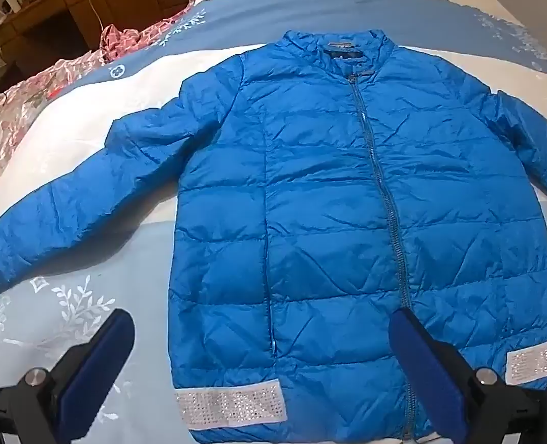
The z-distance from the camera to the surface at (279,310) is 28 cm.
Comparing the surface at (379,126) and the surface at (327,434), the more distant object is the surface at (379,126).
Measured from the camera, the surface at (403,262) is 28 cm away.
